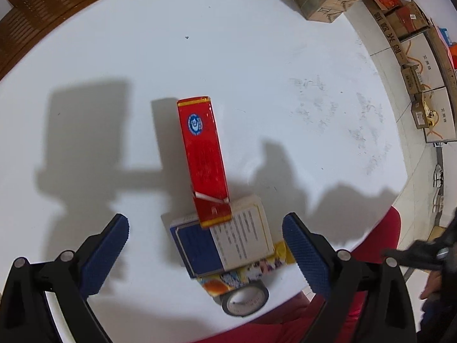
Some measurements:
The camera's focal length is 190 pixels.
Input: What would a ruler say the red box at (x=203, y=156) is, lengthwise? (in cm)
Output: 8.7 cm
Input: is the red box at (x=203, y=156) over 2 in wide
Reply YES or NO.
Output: NO
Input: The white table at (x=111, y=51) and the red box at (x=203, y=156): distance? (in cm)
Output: 15.9 cm
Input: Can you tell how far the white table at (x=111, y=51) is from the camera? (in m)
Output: 0.170 m
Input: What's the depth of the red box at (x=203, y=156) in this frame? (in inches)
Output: 5.0 in
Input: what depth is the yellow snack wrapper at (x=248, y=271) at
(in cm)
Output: 15.8 cm
